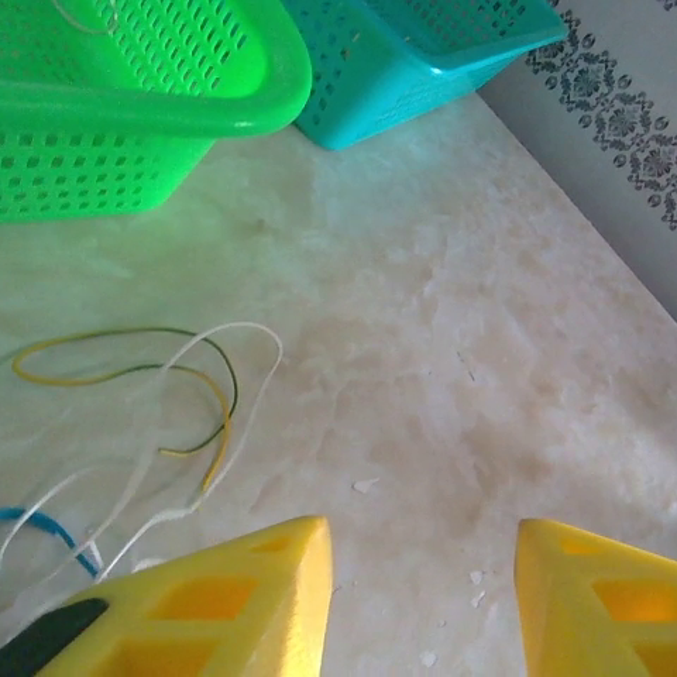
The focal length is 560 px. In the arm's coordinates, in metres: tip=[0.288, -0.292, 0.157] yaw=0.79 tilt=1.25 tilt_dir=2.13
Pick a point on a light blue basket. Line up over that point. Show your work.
Light blue basket: pixel (392, 59)
Where the gripper would land: below the image
Error right in the image ≈ 0.000 m
Error up in the image ≈ 0.273 m
Image right, in the arm's axes = (cos(yaw), sin(yaw)) = (cos(0.79), sin(0.79)) = (0.704, 0.710)
Image up, in the arm's axes = (-sin(yaw), cos(yaw)) = (-0.710, 0.704)
Move = error right * image right + error up * image up = 0.000 * (0.704, 0.710) + 0.273 * (-0.710, 0.704) = (-0.194, 0.192) m
New position = tip + move = (0.288, -0.292) + (-0.194, 0.192) = (0.094, -0.100) m
Length of the move = sqrt((-0.194)^2 + 0.192^2) = 0.273 m
Already lined up (within 0.02 m)? 0.273 >= 0.02, so no
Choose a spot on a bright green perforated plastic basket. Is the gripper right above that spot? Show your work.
Bright green perforated plastic basket: pixel (107, 98)
Where the gripper would land: below the image
Error right in the image ≈ -0.089 m
Error up in the image ≈ 0.125 m
Image right, in the arm's axes = (cos(yaw), sin(yaw)) = (cos(0.79), sin(0.79)) = (0.704, 0.710)
Image up, in the arm's axes = (-sin(yaw), cos(yaw)) = (-0.710, 0.704)
Move = error right * image right + error up * image up = -0.089 * (0.704, 0.710) + 0.125 * (-0.710, 0.704) = (-0.151, 0.025) m
New position = tip + move = (0.288, -0.292) + (-0.151, 0.025) = (0.137, -0.267) m
Length of the move = sqrt((-0.151)^2 + 0.025^2) = 0.153 m
Lined up (within 0.02 m)? 0.153 >= 0.02, so no
